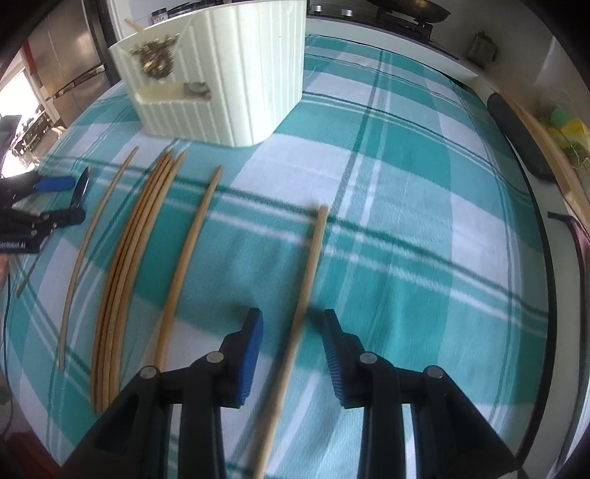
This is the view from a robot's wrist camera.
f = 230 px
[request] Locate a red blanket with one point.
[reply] Not in the image
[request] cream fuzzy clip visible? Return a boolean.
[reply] False
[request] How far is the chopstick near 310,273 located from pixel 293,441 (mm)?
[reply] 104 millimetres
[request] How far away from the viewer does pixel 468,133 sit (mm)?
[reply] 216 millimetres
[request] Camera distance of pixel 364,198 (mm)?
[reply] 160 millimetres
